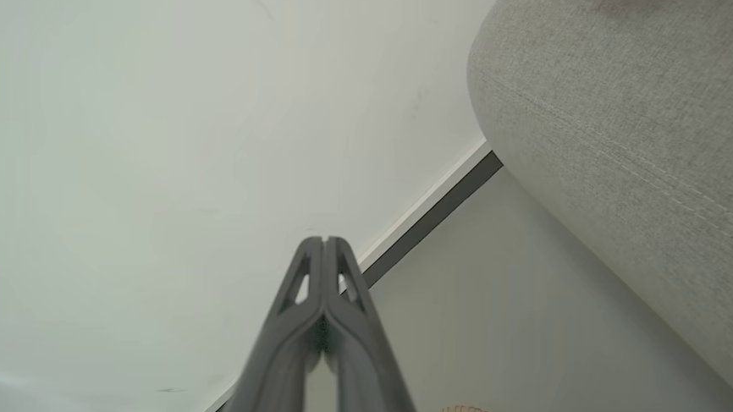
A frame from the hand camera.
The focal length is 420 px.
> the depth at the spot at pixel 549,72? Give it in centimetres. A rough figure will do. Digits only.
29
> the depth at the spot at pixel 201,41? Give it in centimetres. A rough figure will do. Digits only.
56
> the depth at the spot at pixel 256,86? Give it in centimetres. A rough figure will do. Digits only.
61
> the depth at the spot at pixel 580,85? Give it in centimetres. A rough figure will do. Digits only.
27
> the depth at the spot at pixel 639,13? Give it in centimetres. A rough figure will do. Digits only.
24
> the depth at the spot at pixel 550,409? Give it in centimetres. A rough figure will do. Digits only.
50
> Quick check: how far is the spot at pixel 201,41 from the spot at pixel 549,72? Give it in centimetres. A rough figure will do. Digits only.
46
